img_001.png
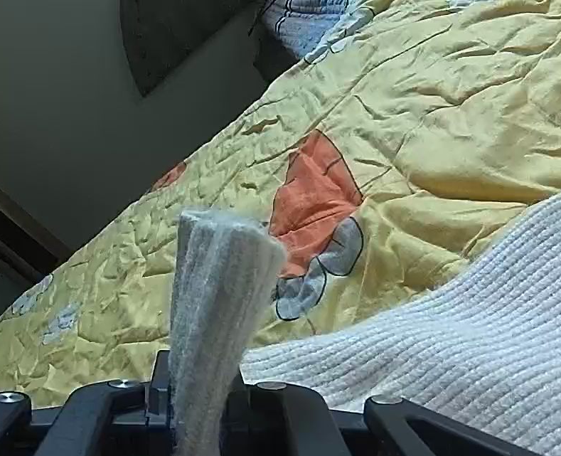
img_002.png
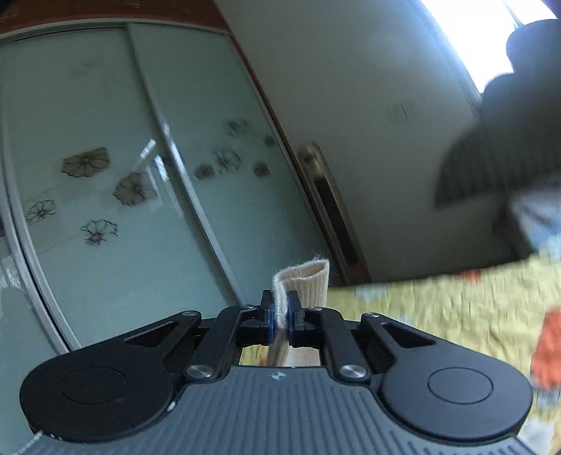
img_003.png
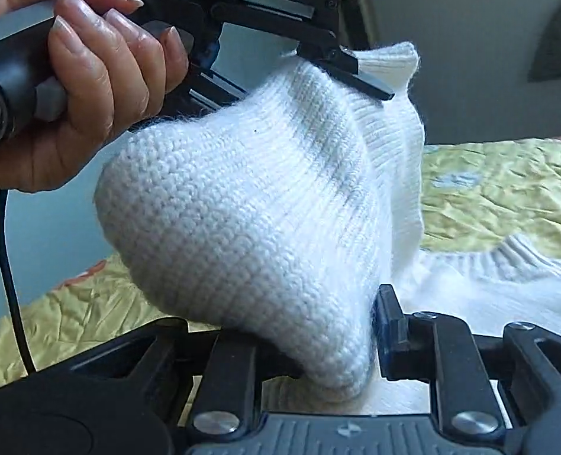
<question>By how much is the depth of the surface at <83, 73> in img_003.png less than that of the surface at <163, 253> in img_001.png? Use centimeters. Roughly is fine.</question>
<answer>38 cm</answer>
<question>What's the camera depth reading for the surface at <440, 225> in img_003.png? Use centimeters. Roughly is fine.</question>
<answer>roughly 44 cm</answer>
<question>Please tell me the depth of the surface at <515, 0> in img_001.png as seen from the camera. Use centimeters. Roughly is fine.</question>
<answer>roughly 38 cm</answer>
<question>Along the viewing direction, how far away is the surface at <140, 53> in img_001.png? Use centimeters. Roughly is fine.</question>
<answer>roughly 131 cm</answer>
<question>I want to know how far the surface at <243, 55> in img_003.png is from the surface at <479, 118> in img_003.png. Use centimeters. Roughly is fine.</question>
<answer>roughly 80 cm</answer>
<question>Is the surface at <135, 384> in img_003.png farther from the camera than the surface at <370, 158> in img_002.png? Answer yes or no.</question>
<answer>no</answer>
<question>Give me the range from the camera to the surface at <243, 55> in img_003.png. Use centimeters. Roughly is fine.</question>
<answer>roughly 124 cm</answer>
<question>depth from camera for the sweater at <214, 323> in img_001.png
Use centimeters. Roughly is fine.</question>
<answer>roughly 9 cm</answer>
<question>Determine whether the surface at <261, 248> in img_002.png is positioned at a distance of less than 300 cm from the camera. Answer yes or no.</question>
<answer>yes</answer>
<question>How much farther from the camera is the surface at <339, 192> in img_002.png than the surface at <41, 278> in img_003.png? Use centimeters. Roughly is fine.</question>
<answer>47 cm</answer>
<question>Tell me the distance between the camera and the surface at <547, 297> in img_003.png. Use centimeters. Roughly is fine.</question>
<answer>roughly 23 cm</answer>
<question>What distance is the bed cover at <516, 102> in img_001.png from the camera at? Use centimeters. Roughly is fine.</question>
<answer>roughly 30 cm</answer>
